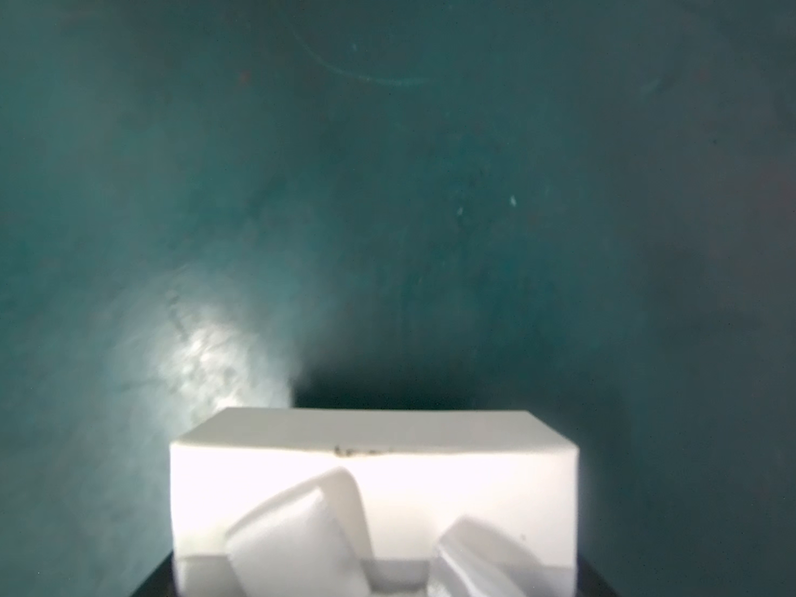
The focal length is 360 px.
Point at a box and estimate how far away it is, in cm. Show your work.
Pixel: (388, 529)
Endpoints: (172, 528), (576, 528)
Size in the image = 576 − 172 = 404 px
True size ≈ 7.1 cm
Distance from the camera = focal length × true size ÷ size in the image = 360 × 7.1 ÷ 404 = 6.3 cm
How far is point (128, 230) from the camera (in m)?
0.118
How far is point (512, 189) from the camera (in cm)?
10.5
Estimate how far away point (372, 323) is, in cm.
11.0
